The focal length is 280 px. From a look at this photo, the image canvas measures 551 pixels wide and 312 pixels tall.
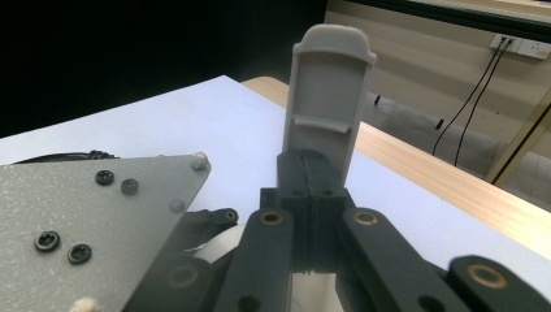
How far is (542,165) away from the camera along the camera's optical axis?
1.495 metres

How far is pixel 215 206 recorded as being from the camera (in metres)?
0.274

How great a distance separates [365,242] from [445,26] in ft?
4.451

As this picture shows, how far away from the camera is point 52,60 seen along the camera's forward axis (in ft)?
1.777

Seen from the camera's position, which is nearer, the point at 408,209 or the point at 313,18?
the point at 408,209

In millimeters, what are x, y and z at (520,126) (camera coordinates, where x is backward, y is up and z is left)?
(-1122, 120, -987)

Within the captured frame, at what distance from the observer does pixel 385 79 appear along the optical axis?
1380 mm

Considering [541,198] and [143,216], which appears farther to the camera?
[541,198]

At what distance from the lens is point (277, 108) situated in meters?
0.428

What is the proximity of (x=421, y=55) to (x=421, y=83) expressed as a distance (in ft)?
0.419

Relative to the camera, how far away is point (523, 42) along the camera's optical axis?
982 mm

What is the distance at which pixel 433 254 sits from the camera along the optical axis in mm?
243

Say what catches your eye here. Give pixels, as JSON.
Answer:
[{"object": "grey flip lid", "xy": [328, 98]}]

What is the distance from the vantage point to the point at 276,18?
970mm

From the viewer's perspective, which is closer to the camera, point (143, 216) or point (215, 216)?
point (143, 216)

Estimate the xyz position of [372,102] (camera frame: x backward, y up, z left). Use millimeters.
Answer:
(-1909, 370, -663)

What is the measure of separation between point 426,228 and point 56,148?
0.411 metres

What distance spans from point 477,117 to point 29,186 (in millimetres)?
1480
